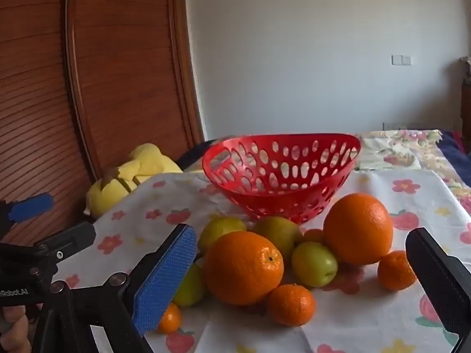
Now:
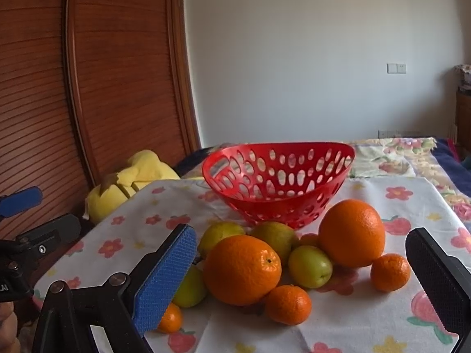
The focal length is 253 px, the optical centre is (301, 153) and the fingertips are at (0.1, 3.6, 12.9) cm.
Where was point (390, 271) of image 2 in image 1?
[398, 269]
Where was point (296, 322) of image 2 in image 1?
[299, 323]
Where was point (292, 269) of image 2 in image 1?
[296, 267]
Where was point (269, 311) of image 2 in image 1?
[271, 311]
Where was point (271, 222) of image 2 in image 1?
[273, 217]
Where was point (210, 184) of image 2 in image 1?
[210, 177]
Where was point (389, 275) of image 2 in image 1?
[398, 273]
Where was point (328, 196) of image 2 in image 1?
[334, 190]
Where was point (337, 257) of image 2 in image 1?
[342, 254]
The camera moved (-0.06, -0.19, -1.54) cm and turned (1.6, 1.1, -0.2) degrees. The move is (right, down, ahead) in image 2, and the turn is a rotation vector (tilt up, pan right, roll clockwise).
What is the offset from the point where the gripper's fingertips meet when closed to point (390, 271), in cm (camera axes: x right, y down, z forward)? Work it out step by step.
Same point in image 1: (398, 269)
Lens distortion: too large to triangulate
Estimated depth ≈ 23.6 cm
Right of the camera ≈ 9.4 cm
Down from the camera ≈ 12.5 cm
Offset = (right, down, depth) − fingertips = (9.4, 12.5, 23.6) − (0.1, 3.6, 12.9) = (9.3, 8.9, 10.7) cm
Between the fingers? no
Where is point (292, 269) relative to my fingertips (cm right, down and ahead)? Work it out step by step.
Same point in image 1: (296, 267)
Lens distortion: small
Without the rotation = (296, 267) rotated by (-1.6, -1.1, 0.2) degrees = (291, 276)
Shift in y = 276 − 269 = 7 px, too small to triangulate
Estimated depth ≈ 25.8 cm
Right of the camera ≈ -1.0 cm
Down from the camera ≈ 12.9 cm
Offset = (right, down, depth) − fingertips = (-1.0, 12.9, 25.8) − (0.1, 3.6, 12.9) = (-1.1, 9.3, 12.9) cm
Between the fingers? no
